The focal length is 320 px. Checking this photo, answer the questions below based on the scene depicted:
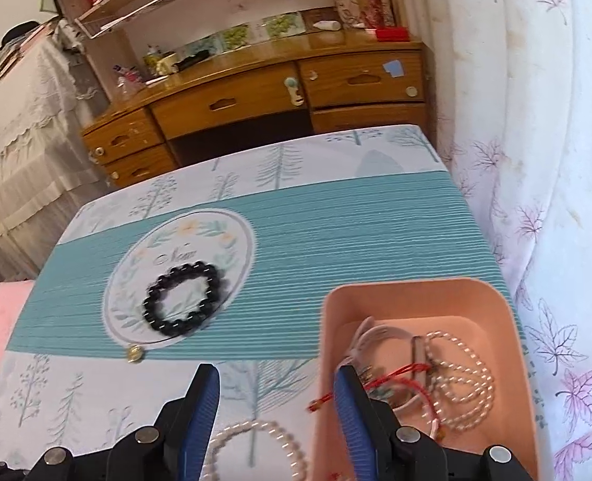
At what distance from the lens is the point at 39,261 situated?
4.482ft

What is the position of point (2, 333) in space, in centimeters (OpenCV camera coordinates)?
(-79.7, 20.8, 56.4)

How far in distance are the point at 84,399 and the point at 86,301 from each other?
0.147 m

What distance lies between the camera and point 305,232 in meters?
0.335

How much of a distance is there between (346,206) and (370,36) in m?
0.789

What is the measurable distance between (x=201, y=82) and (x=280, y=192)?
680 millimetres

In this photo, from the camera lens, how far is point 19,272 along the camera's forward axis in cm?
144.2

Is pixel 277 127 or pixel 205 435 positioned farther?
pixel 277 127

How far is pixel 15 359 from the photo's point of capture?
307mm

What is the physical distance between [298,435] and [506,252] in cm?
48.5

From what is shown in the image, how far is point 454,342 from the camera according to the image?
207 mm

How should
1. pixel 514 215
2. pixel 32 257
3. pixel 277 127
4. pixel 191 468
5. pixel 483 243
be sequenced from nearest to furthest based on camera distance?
pixel 191 468
pixel 483 243
pixel 514 215
pixel 277 127
pixel 32 257

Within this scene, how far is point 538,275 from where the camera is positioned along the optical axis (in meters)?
0.309

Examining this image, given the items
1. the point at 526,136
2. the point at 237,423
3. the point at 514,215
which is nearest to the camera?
the point at 237,423

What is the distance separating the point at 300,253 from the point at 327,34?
3.545 ft

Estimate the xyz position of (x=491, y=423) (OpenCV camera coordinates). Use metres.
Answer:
(0.134, 0.113, 0.157)

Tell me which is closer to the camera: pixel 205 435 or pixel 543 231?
pixel 205 435

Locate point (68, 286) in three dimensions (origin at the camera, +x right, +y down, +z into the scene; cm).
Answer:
(-33.9, 5.4, 38.5)

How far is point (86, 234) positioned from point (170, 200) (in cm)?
18.3

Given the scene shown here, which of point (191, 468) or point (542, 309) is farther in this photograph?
point (542, 309)

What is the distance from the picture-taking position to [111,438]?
20.5cm

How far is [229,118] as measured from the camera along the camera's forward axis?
0.940 meters

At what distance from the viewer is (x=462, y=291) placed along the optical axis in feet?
0.666
